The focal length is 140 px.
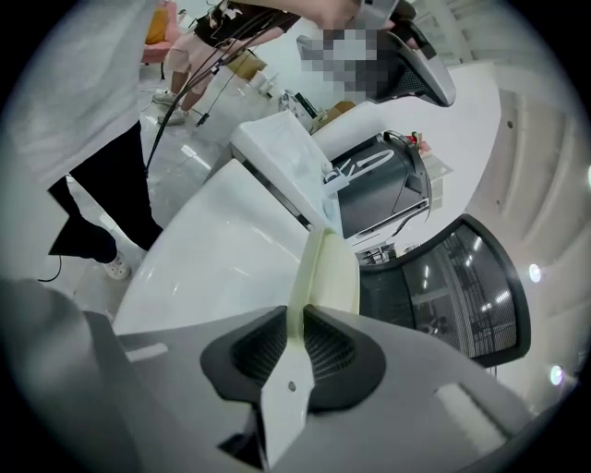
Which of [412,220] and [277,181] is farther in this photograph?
[412,220]

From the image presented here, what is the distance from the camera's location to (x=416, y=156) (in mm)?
572

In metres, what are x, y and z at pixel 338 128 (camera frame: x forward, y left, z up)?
(0.892, -0.330, 0.842)

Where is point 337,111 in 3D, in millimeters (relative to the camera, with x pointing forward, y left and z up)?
(1415, -547, 1657)

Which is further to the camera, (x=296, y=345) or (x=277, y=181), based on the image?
(x=277, y=181)

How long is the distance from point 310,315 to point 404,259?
0.591 meters

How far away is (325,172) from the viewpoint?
736mm

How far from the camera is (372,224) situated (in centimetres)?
93.0

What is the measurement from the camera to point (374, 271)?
56.0cm

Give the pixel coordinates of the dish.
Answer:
(326, 269)

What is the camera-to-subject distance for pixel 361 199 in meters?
0.819

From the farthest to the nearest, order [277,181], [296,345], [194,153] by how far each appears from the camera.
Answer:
[194,153], [277,181], [296,345]

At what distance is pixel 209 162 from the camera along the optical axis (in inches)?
39.85

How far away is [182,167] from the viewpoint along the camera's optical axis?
2.649 feet

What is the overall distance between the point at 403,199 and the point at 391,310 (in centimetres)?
68.8

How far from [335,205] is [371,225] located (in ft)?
1.662

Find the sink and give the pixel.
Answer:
(212, 260)

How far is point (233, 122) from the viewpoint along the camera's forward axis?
1.407 metres
